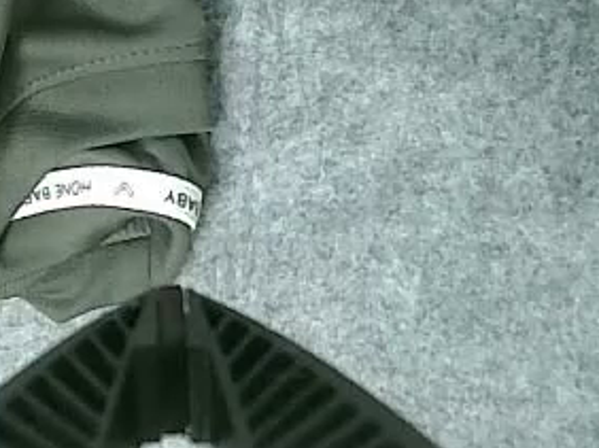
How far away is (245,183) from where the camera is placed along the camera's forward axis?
250 millimetres

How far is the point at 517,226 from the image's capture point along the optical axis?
247 millimetres

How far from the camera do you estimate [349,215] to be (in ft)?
0.817

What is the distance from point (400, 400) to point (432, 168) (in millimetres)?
61

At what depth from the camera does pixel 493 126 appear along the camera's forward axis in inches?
9.55

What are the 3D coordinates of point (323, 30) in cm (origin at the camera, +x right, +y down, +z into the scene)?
(0.6, -4.9, 24.1)

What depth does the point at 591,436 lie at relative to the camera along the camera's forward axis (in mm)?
252

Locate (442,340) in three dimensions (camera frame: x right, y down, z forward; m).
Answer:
(0.037, 0.030, 0.252)

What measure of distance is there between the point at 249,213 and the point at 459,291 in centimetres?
5.8

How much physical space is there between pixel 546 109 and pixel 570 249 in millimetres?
36

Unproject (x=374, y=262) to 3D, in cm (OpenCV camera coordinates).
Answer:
(1.9, 1.0, 25.1)

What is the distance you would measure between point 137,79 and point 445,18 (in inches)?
3.08

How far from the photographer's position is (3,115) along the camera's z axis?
9.08 inches

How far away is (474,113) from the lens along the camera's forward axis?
24.2 cm

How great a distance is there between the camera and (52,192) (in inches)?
9.39

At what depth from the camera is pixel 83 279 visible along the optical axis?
0.252 m

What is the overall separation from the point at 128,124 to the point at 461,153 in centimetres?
8.4

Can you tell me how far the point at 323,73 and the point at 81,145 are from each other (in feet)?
0.209
